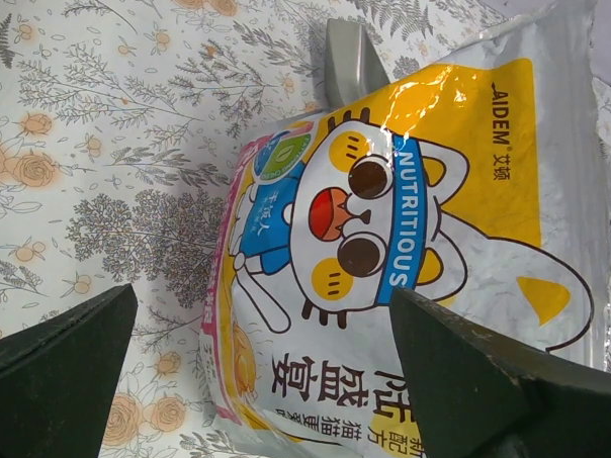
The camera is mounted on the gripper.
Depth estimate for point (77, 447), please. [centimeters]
9.8 cm
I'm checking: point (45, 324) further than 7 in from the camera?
nope
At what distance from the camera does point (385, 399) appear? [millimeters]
221 mm
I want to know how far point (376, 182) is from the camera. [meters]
0.247 m
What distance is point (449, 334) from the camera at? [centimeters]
10.3 cm
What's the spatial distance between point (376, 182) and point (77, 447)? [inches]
7.6 in
